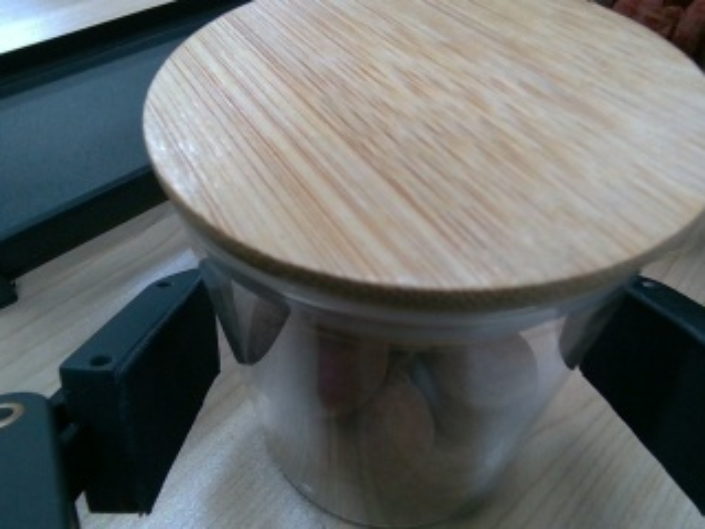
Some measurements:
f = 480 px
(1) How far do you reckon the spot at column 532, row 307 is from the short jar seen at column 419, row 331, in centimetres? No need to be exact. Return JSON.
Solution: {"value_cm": 2}
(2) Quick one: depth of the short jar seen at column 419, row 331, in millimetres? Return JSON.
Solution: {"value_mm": 54}
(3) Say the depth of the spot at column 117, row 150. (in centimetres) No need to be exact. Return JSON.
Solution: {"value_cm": 26}
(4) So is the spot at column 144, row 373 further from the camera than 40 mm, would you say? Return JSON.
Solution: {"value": true}
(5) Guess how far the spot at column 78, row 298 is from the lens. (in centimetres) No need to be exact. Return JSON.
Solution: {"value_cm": 20}
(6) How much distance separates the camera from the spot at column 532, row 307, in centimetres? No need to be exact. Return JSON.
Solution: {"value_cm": 6}
